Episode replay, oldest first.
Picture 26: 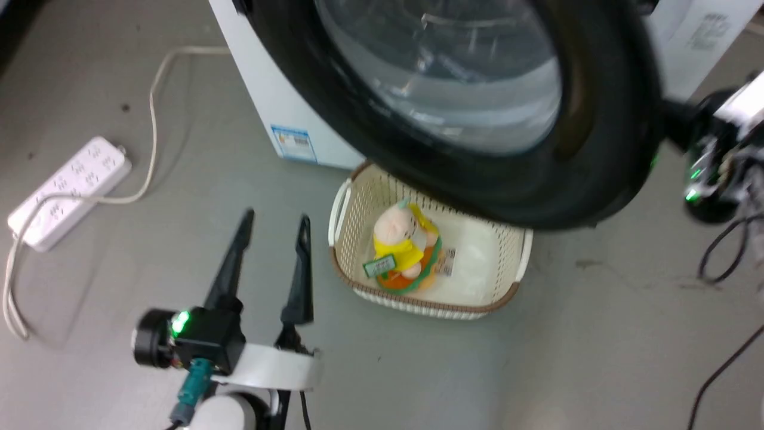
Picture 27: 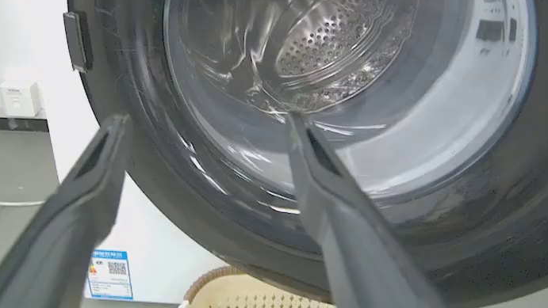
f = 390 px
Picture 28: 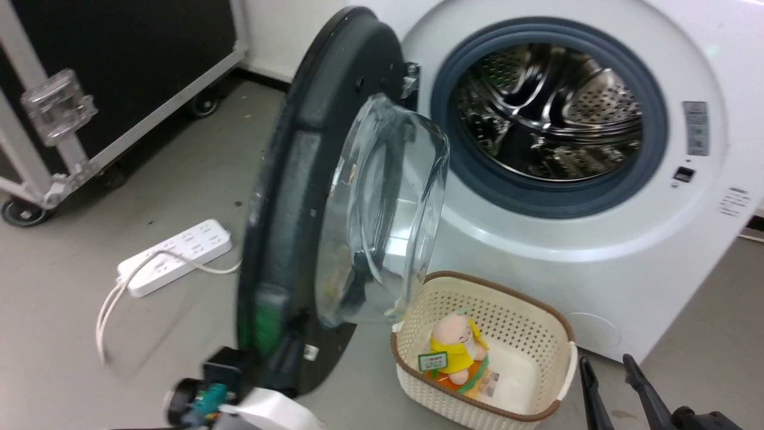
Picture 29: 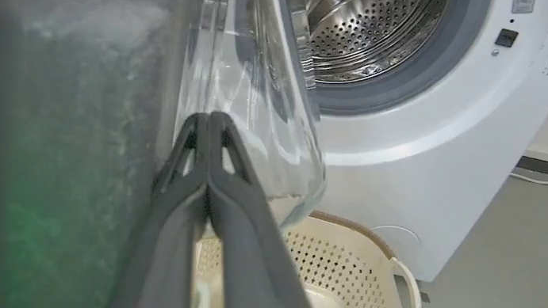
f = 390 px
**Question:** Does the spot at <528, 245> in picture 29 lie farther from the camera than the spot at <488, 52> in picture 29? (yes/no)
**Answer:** yes

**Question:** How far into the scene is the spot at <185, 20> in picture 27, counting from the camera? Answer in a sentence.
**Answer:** The camera sees the spot at <185, 20> in picture 27 at a depth of 40.5 cm.

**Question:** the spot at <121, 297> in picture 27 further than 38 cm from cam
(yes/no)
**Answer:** yes

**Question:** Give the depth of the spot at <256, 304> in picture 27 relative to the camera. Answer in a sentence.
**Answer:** The z-distance from the camera to the spot at <256, 304> in picture 27 is 57.7 cm.

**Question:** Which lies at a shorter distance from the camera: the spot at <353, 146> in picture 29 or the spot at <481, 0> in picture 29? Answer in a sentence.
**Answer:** The nearer to the camera, of the spot at <353, 146> in picture 29 and the spot at <481, 0> in picture 29, is the spot at <481, 0> in picture 29.

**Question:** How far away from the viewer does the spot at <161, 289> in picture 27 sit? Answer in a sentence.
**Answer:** From the lens, the spot at <161, 289> in picture 27 is about 60.8 cm away.

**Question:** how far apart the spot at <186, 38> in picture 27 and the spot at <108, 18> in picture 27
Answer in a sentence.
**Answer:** Going straight from the spot at <186, 38> in picture 27 to the spot at <108, 18> in picture 27 covers 9.3 cm.

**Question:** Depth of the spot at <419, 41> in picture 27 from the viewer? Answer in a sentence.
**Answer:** The photo places the spot at <419, 41> in picture 27 at a depth of 44.7 cm.

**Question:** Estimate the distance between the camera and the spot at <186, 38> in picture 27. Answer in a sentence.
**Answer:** The distance from the camera to the spot at <186, 38> in picture 27 is 41.6 cm.

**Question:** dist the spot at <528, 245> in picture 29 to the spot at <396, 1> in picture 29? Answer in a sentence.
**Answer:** In the real scene, the spot at <528, 245> in picture 29 and the spot at <396, 1> in picture 29 are separated by 64.3 cm, point to point.

